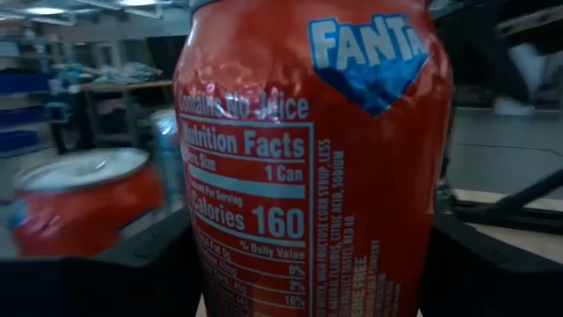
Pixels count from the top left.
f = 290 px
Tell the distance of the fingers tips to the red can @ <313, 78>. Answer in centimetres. 6.9 cm
